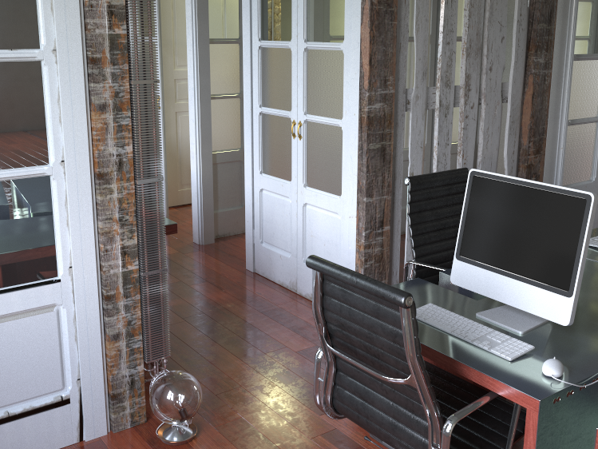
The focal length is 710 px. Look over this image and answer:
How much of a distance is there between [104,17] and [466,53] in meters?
2.00

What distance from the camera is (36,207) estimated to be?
8.86ft

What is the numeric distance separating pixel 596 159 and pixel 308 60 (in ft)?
6.92

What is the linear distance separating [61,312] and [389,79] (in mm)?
1846

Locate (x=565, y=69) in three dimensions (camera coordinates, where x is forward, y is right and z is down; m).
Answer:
(4.25, 1.62, -0.94)

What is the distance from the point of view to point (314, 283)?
2172mm

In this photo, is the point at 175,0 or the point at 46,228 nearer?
the point at 46,228

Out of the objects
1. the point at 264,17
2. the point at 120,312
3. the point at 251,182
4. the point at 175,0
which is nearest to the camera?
the point at 120,312

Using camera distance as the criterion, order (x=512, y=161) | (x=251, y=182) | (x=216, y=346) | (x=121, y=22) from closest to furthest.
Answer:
(x=121, y=22) < (x=216, y=346) < (x=512, y=161) < (x=251, y=182)

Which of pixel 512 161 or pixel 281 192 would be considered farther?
pixel 281 192

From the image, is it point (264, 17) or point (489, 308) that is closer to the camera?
point (489, 308)

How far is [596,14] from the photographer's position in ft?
14.5

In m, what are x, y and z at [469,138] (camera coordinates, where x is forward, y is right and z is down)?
(3.95, 0.96, -0.48)

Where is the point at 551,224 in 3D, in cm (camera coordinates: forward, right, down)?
(222, 79, 0)

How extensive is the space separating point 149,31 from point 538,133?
99.7 inches

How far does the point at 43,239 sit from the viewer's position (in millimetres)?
2745

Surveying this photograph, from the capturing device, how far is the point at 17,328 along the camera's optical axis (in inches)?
109

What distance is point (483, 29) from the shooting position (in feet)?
12.6

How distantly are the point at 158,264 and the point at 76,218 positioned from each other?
1.33 ft

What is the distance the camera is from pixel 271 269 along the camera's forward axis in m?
4.87

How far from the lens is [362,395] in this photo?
225 centimetres

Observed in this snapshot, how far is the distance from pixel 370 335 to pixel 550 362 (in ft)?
1.72

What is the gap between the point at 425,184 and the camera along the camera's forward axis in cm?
332
